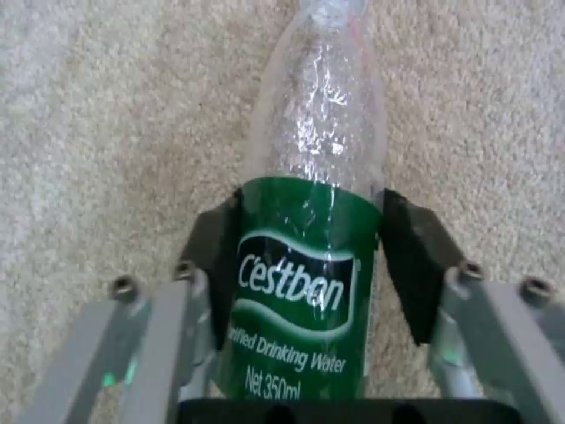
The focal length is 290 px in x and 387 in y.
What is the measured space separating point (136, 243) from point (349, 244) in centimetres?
10.2

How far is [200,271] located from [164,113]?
9.3 cm

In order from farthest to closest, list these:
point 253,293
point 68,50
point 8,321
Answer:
point 68,50 > point 8,321 > point 253,293

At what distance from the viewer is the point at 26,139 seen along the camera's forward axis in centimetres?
14.5

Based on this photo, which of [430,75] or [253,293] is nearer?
[253,293]

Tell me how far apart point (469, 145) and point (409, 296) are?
0.091 m

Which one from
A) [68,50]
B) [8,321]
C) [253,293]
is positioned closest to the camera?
[253,293]

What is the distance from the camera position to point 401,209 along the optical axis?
0.360 feet

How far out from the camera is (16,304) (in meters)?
0.131

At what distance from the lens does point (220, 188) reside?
0.482 feet

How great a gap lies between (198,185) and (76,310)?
0.071 m

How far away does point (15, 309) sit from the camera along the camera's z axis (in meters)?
0.131

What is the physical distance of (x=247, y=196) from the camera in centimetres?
11.0

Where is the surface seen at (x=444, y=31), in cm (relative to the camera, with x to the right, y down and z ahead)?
(9.1, -7.7, 16.0)

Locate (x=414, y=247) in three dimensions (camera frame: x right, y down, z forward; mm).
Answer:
(45, 9, 97)

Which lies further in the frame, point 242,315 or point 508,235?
point 508,235

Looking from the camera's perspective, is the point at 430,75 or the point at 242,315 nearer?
the point at 242,315

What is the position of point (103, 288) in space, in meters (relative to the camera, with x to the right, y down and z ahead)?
(-0.085, 0.027, 0.134)

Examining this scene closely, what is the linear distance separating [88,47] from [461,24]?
0.208 meters

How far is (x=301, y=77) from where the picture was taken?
11.4 cm

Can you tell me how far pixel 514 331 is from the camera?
2.52 inches

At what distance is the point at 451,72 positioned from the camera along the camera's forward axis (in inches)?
6.19

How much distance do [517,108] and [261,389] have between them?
0.174 m
